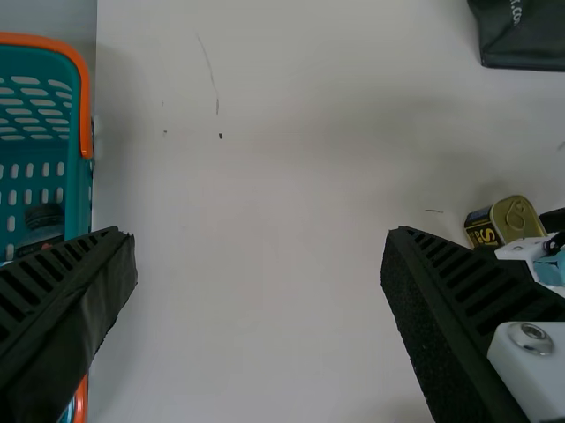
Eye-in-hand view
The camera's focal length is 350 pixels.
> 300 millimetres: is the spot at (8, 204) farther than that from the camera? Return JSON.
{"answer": true}
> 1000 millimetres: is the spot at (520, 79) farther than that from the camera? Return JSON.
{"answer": false}
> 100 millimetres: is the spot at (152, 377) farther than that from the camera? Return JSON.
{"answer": true}
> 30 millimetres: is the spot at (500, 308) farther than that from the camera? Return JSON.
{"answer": true}
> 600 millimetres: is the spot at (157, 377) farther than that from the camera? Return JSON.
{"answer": false}
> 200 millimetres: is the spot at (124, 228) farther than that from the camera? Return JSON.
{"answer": true}
